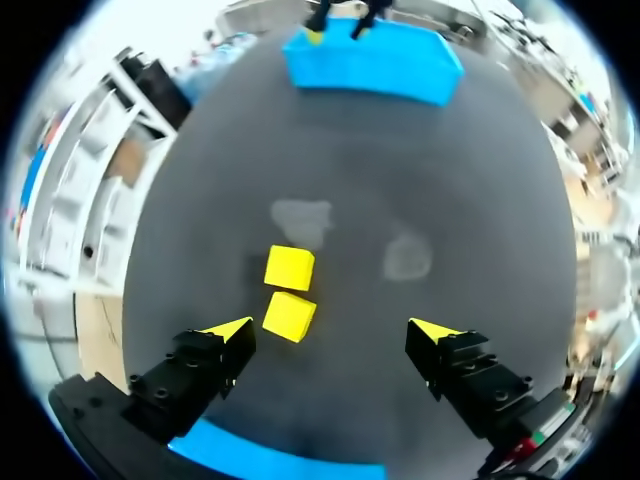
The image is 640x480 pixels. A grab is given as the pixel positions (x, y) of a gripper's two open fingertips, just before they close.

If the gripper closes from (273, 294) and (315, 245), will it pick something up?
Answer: No

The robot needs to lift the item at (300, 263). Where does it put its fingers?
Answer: [[263, 267], [326, 273]]

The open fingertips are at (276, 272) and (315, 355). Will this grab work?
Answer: No

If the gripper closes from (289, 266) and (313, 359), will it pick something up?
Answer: No

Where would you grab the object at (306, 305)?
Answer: [[255, 302], [332, 328]]

